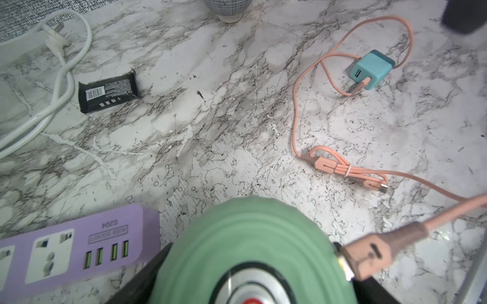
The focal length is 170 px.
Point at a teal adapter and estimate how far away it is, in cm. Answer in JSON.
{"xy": [376, 64], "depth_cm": 24.4}
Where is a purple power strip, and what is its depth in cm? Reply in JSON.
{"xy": [125, 226], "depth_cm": 15.2}
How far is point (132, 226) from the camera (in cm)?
15.2
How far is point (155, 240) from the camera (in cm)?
16.6
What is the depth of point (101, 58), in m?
0.290
